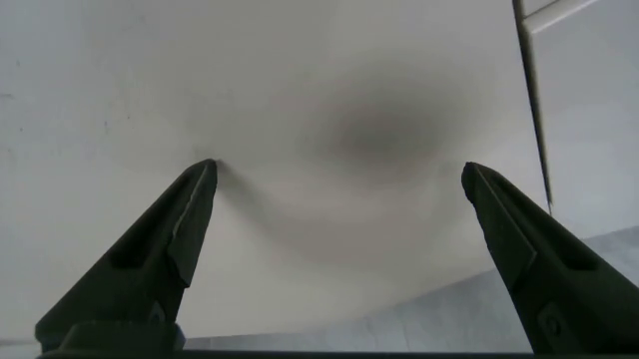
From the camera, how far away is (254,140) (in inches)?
5.48

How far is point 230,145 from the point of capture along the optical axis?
13.9 cm
